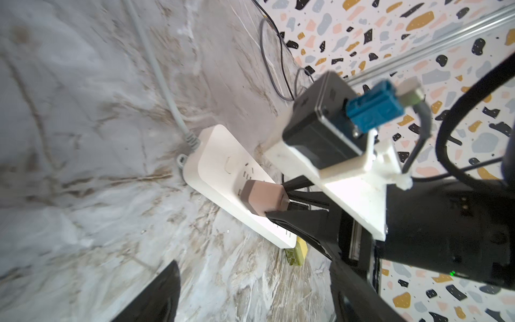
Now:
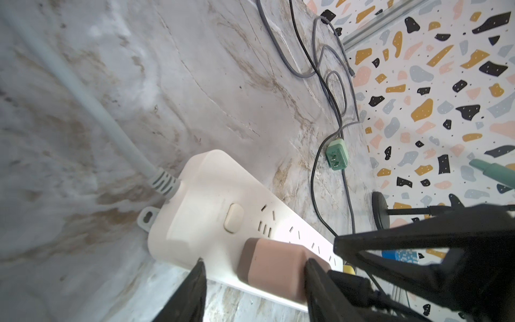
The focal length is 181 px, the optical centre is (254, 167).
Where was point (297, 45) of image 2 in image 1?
[282, 79]
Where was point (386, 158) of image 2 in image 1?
hidden
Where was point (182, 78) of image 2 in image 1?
[213, 68]
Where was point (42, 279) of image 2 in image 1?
[142, 123]
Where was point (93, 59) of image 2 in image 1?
[176, 43]
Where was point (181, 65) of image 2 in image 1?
[213, 61]
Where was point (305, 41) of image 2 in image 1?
[289, 79]
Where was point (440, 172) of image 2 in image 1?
hidden
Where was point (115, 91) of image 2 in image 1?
[182, 61]
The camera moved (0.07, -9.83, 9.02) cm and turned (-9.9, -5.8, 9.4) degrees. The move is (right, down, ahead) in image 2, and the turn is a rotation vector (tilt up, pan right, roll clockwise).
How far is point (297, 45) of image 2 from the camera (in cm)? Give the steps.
Same point in image 1: (282, 79)
Lens distortion: small, but non-square pixels can throw off triangulation
Depth by eye ~ 32.7 cm
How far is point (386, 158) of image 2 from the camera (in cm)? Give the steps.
Same point in image 1: hidden, so can't triangulate
Depth by eye ~ 61.8 cm
